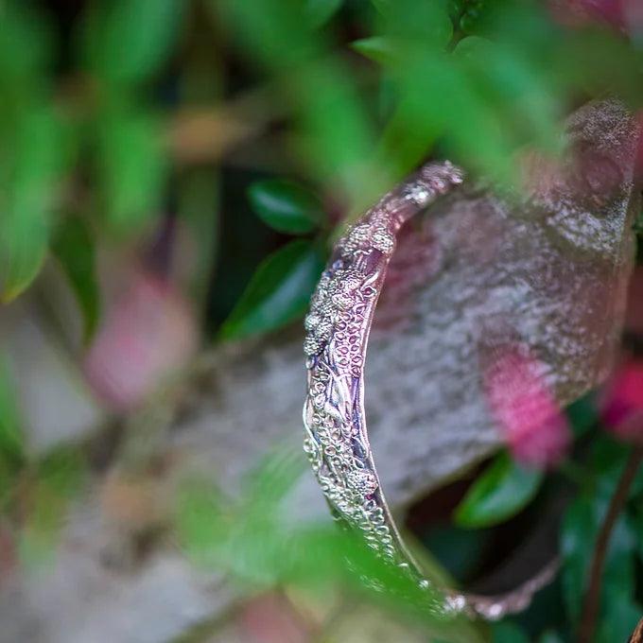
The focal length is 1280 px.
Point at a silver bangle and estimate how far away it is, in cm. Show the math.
Location: (345, 385)
Opposite edges: (353, 226), (432, 608)
Span in pixels = sqrt((432 - 353)^2 + (608 - 226)^2) = 390 px
Physical span: about 5.0 cm
Depth = focal length * physical span / span in pixels = 1280 * 5.0 / 390 = 16.4 cm
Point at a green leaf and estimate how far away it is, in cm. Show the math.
Location: (583, 554)
Opposite edges: (590, 496), (601, 613)
Span in pixels = sqrt((601 - 590)^2 + (613 - 496)^2) = 118 px
Physical span: about 2.0 cm
Depth = focal length * physical span / span in pixels = 1280 * 2.0 / 118 = 21.7 cm
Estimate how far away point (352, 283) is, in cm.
16.7
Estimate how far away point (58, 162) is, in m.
0.180
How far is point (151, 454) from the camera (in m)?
0.239
